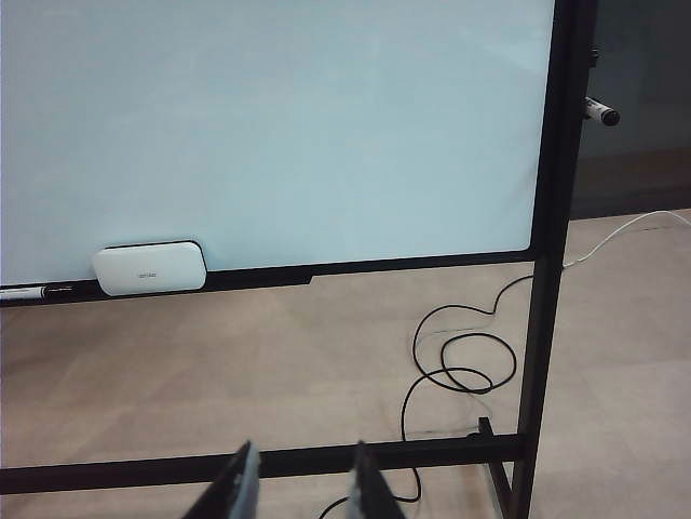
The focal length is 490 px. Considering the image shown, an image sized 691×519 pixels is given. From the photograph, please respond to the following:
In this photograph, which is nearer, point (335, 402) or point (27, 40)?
point (27, 40)

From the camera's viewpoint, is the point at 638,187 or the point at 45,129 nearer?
the point at 45,129

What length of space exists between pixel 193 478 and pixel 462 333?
980 mm

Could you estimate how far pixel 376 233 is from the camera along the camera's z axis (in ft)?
1.967

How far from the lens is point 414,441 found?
79.1 centimetres

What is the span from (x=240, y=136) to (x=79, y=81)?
0.172 metres

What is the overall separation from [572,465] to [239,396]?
875mm

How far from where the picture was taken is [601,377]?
4.373ft

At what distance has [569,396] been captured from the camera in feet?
4.230

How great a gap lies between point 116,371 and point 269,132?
1.312m

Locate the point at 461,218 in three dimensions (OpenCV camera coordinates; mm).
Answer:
(132, -47, 590)

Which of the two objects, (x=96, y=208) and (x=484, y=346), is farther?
(x=484, y=346)

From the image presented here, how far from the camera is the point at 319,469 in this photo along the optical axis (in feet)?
2.602

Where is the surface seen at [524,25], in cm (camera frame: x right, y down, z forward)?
(17.1, -23.1, 49.1)

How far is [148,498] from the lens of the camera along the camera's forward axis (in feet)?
3.747

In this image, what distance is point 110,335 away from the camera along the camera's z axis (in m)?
1.744

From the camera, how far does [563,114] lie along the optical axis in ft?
1.705
